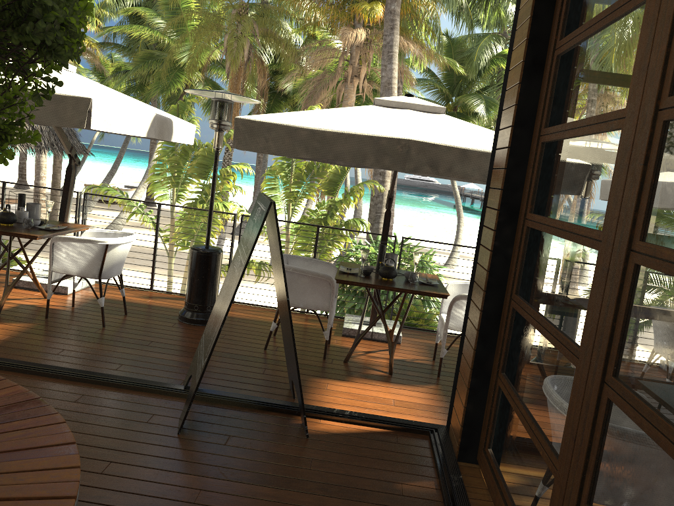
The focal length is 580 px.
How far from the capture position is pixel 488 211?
352 centimetres

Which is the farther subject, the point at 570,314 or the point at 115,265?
the point at 115,265

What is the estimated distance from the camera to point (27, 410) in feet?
7.54

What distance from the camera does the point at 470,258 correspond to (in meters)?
30.7

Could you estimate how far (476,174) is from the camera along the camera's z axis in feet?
12.7

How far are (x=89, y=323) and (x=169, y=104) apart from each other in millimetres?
30723

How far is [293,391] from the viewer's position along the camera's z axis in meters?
4.07

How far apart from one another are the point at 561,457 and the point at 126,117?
3.86 metres

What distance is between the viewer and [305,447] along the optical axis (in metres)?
3.41

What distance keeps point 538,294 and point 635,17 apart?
1.28 m

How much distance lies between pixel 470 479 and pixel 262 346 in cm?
233

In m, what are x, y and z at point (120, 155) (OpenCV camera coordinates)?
(-11.32, -4.53, 30.56)

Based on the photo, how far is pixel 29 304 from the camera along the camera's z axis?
541cm

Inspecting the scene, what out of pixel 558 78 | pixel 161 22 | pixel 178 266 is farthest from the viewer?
pixel 161 22

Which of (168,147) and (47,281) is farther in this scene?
(168,147)

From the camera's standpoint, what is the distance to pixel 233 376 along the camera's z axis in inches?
171

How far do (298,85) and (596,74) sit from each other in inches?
1134

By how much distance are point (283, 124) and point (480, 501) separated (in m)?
2.57

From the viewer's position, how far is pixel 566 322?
7.89 feet

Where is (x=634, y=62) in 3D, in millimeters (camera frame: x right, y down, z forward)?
(1056, -634, 2069)

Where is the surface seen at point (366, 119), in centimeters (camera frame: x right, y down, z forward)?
(22, -90, 429)

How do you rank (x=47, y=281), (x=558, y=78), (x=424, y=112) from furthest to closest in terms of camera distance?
(x=47, y=281)
(x=424, y=112)
(x=558, y=78)

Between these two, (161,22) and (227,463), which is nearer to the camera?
(227,463)
